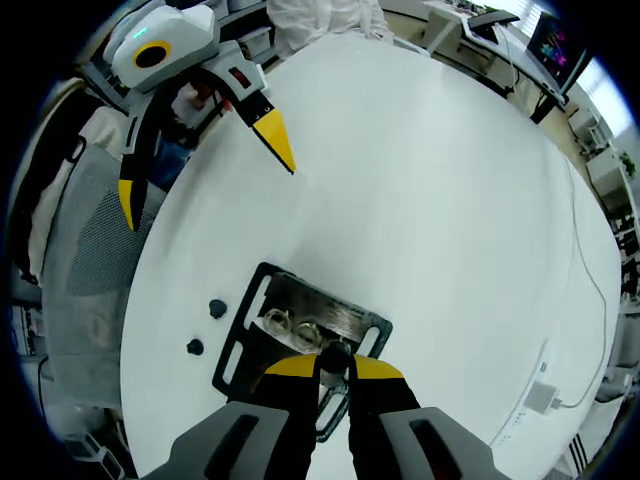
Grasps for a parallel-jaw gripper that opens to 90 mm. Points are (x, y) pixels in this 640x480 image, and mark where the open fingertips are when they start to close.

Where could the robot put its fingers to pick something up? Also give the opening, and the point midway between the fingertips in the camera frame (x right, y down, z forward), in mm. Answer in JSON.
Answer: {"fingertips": [[216, 288], [223, 328]], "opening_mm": 42, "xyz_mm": [-111, 53, 188]}

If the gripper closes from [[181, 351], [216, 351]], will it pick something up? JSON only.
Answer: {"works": true}

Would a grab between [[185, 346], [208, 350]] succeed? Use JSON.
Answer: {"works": true}

